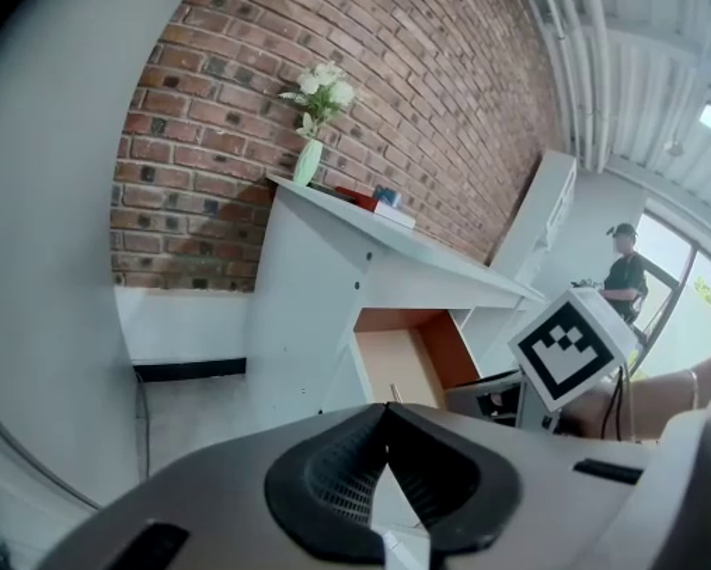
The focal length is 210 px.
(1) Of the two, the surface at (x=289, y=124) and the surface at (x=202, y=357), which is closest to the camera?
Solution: The surface at (x=289, y=124)
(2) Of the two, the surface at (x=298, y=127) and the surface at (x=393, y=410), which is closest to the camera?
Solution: The surface at (x=393, y=410)
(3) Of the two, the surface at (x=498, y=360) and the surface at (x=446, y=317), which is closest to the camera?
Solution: The surface at (x=446, y=317)
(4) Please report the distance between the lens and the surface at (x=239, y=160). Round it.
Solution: 0.50 meters
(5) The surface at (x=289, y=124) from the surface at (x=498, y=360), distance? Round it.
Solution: 1.85 meters
